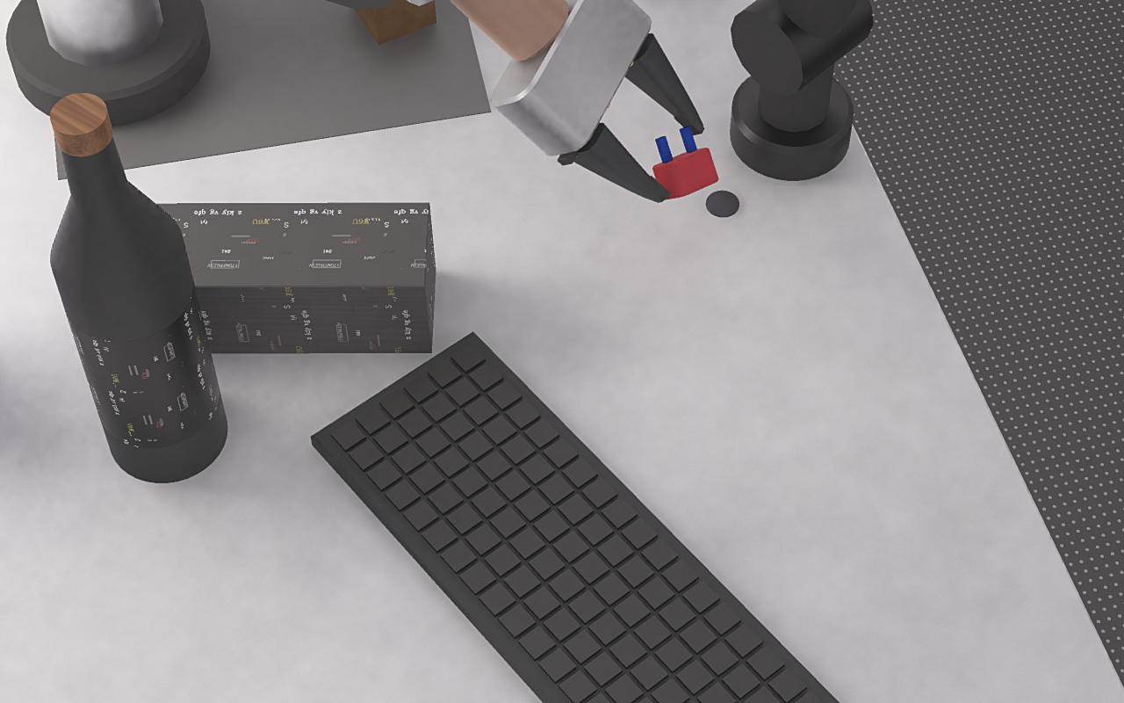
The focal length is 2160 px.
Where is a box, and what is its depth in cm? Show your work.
Position in the image: (312, 275)
Endpoints: (296, 203), (296, 353)
Span in the image = 353 - 203 = 150 px
True span ~ 9.8 cm
Distance from the camera = focal length * true span / span in the image = 2160 * 9.8 / 150 = 141.1 cm
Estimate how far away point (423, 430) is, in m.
1.36
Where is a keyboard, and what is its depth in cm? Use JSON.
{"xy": [550, 545], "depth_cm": 131.4}
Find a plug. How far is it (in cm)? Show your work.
Position in the image: (684, 167)
Endpoints: (654, 174), (709, 151)
Span in the image = sqrt((709 - 654)**2 + (174 - 151)**2) = 60 px
True span ~ 3.9 cm
Distance from the camera = focal length * true span / span in the image = 2160 * 3.9 / 60 = 140.4 cm
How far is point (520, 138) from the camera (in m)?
1.53
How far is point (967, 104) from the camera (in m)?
2.74
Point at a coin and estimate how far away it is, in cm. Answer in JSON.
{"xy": [722, 204], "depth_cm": 148.7}
